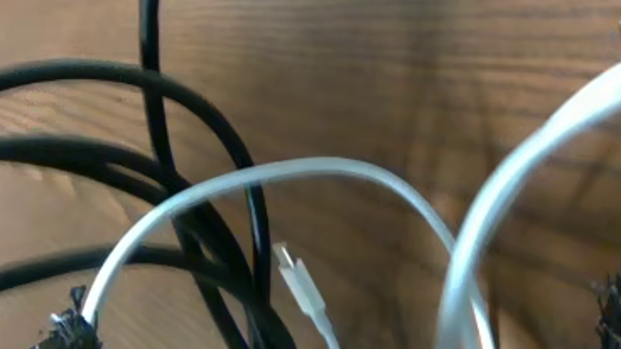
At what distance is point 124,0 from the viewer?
39.2 cm

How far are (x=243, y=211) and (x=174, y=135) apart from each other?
0.261 feet

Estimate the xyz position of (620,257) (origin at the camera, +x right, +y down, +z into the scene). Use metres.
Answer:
(0.074, 0.020, 0.127)

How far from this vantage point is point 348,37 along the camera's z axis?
0.217 meters

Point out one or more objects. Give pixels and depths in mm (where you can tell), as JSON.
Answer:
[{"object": "small white plug", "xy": [299, 280], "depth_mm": 189}, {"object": "white cable", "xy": [353, 167]}]

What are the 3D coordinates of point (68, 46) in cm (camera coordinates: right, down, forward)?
(-19.3, -10.3, 44.2)

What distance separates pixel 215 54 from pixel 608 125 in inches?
7.80

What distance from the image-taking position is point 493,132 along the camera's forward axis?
16.0cm

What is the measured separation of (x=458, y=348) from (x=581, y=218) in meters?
0.047

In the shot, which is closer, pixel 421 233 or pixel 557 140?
pixel 557 140

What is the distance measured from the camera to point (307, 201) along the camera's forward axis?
0.668 ft

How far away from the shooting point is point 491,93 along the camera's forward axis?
0.165 meters

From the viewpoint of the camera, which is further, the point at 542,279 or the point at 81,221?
the point at 81,221

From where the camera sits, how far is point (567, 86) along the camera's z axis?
0.488 feet

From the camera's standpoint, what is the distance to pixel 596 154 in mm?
138

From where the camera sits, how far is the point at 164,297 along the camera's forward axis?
0.245 m

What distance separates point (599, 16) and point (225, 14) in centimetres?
19.4

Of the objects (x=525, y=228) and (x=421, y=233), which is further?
(x=421, y=233)
